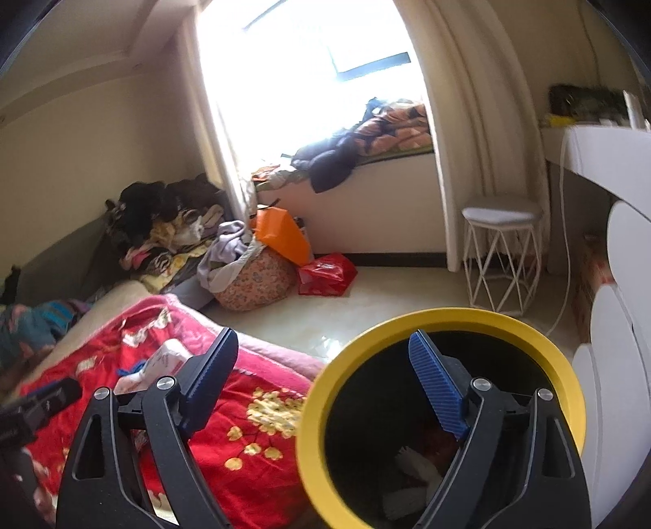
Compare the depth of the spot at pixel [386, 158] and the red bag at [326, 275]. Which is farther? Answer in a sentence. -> I think the red bag at [326, 275].
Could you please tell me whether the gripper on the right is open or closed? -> It is open.
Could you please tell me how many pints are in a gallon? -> Eight pints
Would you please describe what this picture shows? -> A robot's black grippers are in a cluttered bedroom with a red patterned blanket, a yellow-rimmed bin, piles of clothes and a bright window with curtains.
